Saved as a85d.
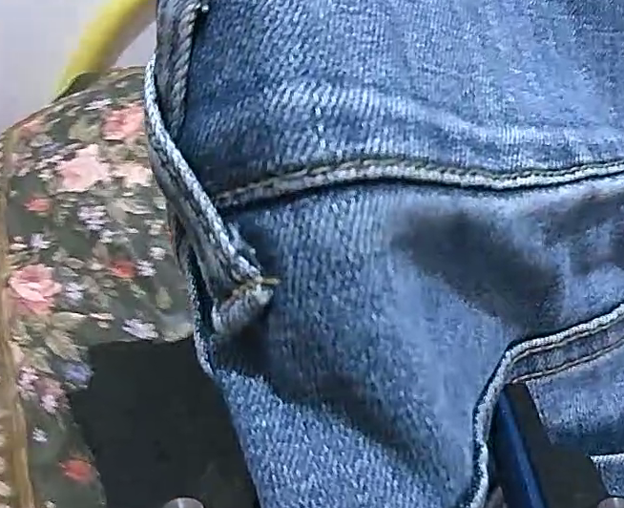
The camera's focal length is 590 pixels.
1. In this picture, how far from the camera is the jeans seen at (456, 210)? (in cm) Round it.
9
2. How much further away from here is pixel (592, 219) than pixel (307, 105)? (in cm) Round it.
3
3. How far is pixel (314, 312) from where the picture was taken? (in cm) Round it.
8
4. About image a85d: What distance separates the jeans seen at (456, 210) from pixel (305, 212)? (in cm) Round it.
3
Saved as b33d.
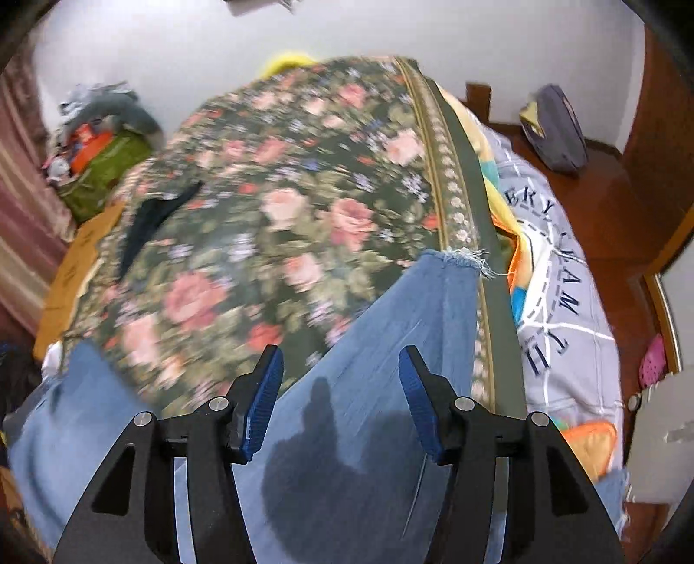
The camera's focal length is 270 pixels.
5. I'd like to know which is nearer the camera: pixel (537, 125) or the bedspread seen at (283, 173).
bedspread seen at (283, 173)
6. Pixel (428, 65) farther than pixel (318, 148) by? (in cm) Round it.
57
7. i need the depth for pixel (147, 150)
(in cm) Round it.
118
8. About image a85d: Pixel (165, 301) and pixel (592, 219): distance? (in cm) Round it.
44
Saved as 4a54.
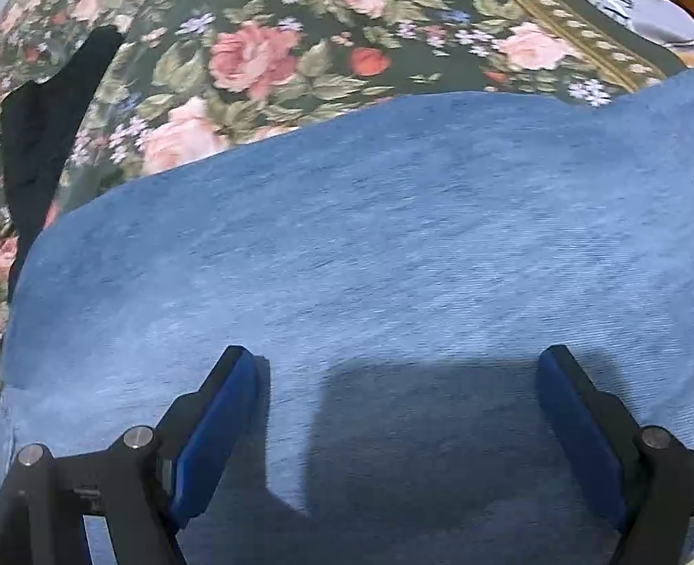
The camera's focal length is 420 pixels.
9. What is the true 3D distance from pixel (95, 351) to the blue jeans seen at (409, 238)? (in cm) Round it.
13
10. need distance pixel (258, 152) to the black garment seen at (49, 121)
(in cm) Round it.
35
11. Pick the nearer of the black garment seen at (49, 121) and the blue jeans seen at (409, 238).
blue jeans
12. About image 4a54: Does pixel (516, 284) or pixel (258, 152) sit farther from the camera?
pixel (258, 152)
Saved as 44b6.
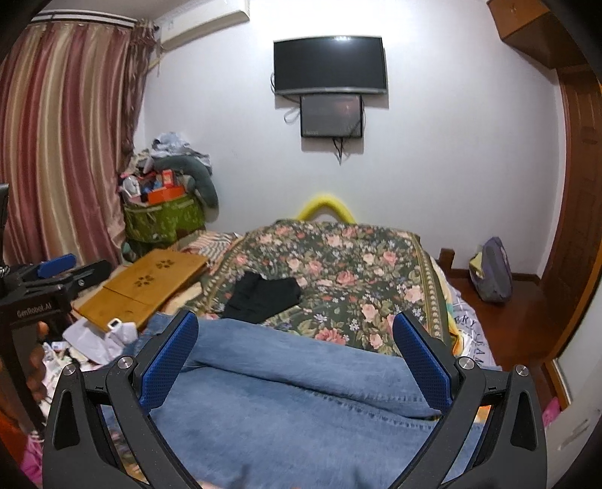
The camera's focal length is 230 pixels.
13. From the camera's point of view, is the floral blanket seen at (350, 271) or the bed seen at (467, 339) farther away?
floral blanket
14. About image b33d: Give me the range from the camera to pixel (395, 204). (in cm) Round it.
28
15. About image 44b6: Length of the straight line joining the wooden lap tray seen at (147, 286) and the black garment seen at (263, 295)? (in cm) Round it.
45
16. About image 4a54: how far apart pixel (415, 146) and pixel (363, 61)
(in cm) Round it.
13
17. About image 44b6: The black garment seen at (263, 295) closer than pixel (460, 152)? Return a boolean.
True
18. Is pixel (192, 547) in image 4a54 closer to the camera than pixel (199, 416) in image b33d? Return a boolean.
False
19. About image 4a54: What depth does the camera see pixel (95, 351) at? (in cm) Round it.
15
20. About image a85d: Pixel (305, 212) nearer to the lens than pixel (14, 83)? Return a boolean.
True
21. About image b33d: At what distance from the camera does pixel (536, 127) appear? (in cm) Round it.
86
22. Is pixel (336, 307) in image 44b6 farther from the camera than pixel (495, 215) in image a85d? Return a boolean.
True
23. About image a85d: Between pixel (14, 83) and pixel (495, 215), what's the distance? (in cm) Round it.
141
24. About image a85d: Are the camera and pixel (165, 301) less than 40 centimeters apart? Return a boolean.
False
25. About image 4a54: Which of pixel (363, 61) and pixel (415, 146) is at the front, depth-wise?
pixel (415, 146)
